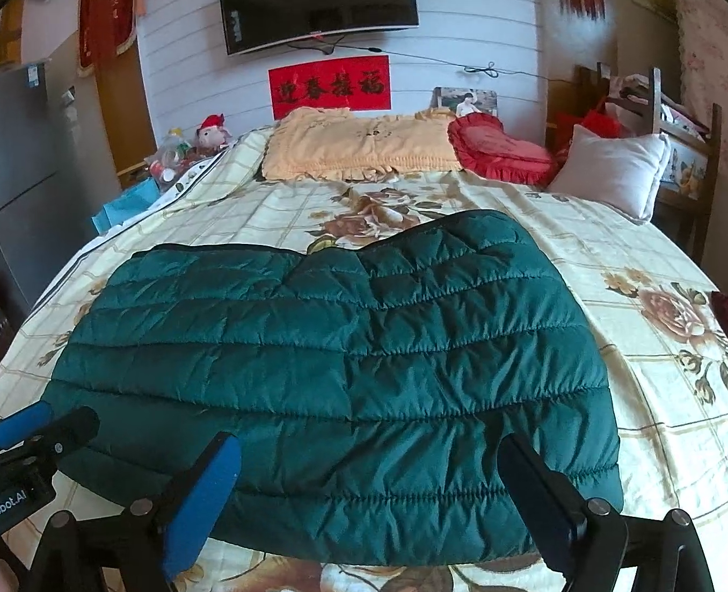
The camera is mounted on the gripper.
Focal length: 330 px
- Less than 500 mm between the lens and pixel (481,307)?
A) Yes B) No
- A
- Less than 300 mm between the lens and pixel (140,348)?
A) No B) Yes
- B
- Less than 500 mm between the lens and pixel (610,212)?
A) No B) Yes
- A
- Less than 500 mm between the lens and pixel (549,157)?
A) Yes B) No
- B
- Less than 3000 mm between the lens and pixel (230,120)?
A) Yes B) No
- A
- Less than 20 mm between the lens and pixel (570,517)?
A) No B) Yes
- A
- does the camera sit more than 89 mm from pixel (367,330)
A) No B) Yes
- B
